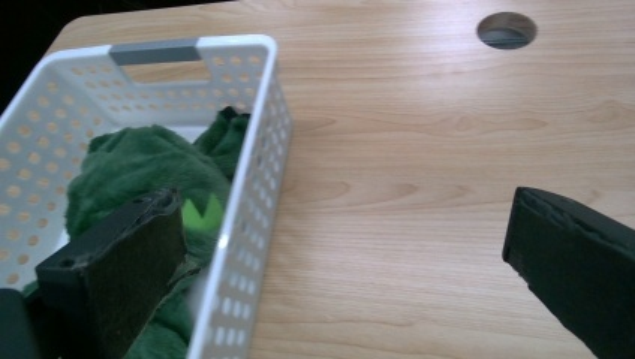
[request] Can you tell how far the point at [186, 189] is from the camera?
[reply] 21.5 centimeters
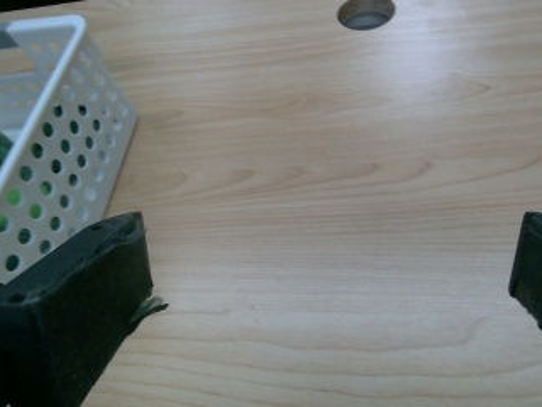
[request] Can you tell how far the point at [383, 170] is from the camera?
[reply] 23.1 centimeters
